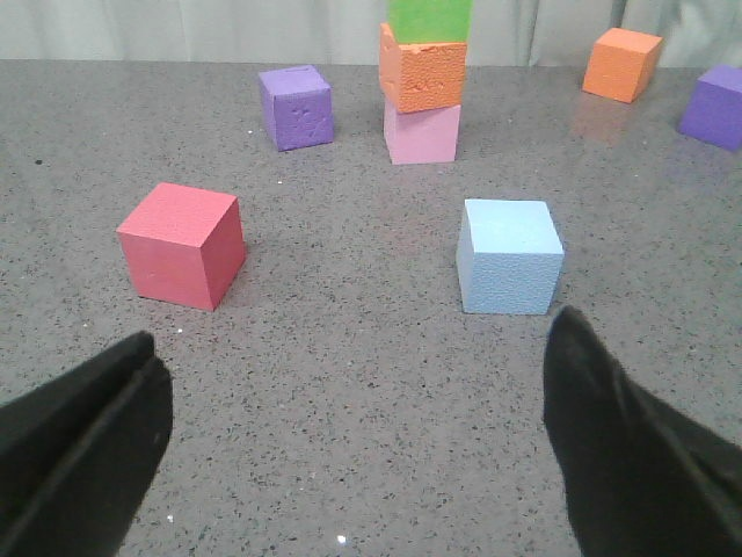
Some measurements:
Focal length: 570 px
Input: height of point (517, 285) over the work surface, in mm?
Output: 28
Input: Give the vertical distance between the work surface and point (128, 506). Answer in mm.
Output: 212
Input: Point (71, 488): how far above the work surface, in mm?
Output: 228
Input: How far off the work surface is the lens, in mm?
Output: 298
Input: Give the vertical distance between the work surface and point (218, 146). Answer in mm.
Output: 0
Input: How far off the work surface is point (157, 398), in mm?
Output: 218
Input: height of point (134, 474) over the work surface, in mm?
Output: 214
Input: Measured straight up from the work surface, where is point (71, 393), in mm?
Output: 235
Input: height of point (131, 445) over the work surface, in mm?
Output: 219
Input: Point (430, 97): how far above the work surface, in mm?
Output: 72
